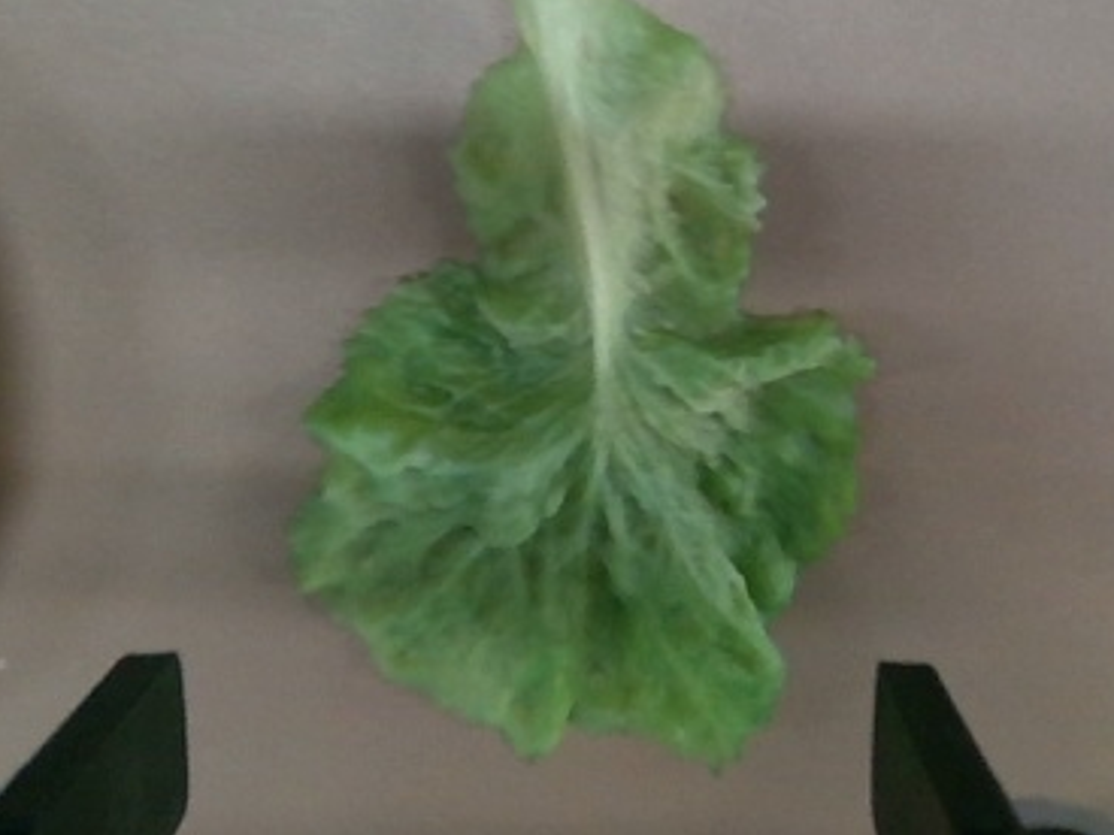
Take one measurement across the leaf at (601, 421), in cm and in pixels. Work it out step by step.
True size ≈ 14.1 cm
Opposite edges: (473, 715), (729, 130)
Size in pixels = sqrt((729 - 473)^2 + (715 - 130)^2) = 639 px
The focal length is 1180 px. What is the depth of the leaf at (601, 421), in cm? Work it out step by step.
Depth = focal length * true size / size in pixels = 1180 * 14.1 / 639 = 26.0 cm
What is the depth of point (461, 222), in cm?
24.9
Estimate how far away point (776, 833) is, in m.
0.280
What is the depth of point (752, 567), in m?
0.259
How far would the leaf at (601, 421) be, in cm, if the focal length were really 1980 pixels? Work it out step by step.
Depth = focal length * true size / size in pixels = 1980 * 14.1 / 639 = 43.7 cm
